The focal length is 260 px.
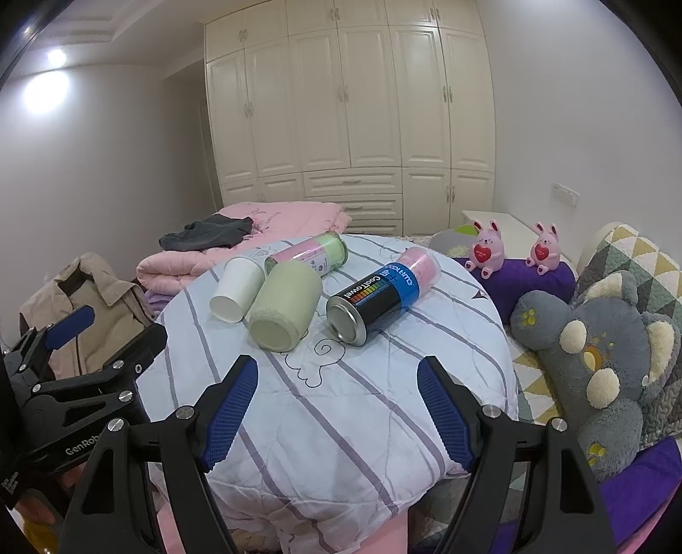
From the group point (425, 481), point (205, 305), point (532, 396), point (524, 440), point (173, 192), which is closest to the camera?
point (524, 440)

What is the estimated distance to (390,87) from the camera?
147.6 centimetres

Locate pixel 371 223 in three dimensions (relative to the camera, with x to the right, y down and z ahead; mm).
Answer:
(292, -560, 2097)

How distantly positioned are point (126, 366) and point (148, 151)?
10.614 feet

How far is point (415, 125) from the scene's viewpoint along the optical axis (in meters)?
1.616

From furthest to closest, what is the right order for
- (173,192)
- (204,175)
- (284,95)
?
(204,175) > (173,192) > (284,95)

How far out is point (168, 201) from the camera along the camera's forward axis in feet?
8.434

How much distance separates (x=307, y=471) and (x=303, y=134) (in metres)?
2.130

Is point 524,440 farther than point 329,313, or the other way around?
point 329,313

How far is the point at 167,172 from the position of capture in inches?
96.97

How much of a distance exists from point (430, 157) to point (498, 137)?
23.89 inches

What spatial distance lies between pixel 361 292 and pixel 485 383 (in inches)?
6.57

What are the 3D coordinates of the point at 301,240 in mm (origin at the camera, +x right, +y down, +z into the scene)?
(-80, -122, 608)

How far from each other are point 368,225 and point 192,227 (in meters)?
1.375

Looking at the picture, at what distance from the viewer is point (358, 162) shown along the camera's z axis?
184.8cm

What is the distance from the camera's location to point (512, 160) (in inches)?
53.35

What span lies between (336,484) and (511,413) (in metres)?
0.205

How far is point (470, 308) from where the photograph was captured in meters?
0.331

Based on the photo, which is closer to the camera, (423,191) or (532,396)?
(532,396)

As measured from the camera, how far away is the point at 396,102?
1539mm

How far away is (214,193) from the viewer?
344.7 cm

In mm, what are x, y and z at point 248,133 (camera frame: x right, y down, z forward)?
(-726, -1321, 1815)

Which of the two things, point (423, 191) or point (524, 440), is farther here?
point (423, 191)
